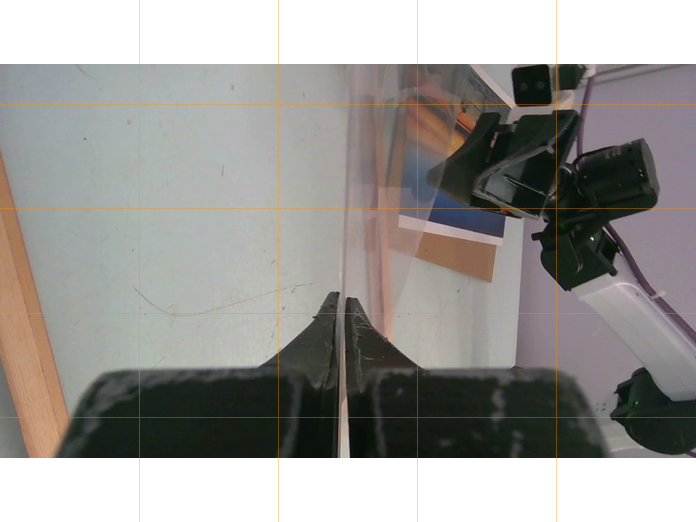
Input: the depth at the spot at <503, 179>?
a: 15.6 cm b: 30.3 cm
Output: b
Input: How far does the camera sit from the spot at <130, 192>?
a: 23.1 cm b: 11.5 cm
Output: a
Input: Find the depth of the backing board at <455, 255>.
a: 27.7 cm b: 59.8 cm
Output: b
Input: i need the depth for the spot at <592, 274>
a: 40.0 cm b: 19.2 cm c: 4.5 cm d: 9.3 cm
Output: a
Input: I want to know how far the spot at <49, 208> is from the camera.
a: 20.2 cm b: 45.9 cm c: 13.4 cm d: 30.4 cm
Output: a
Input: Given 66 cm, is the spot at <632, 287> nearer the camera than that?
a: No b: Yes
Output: b
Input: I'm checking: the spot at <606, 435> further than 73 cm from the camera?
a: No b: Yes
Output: a
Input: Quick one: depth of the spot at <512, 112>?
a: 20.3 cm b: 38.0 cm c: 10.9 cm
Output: b
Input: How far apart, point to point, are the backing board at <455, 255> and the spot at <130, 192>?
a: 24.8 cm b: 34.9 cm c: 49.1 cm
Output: c
